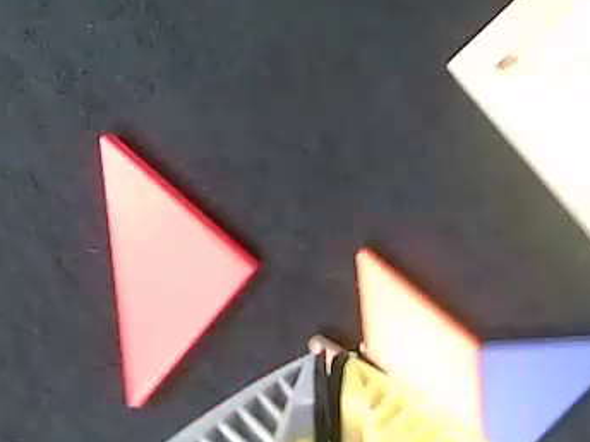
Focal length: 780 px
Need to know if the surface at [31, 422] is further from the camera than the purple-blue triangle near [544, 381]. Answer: Yes.
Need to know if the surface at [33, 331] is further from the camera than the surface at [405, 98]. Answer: Yes.
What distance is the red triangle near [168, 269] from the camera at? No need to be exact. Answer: 266 mm.
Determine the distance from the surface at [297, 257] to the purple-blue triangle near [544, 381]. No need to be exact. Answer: That's roughly 89 mm.
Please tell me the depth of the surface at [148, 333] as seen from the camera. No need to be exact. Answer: Its depth is about 270 mm.
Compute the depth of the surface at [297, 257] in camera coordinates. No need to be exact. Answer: About 258 mm.
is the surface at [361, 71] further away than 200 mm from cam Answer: Yes.
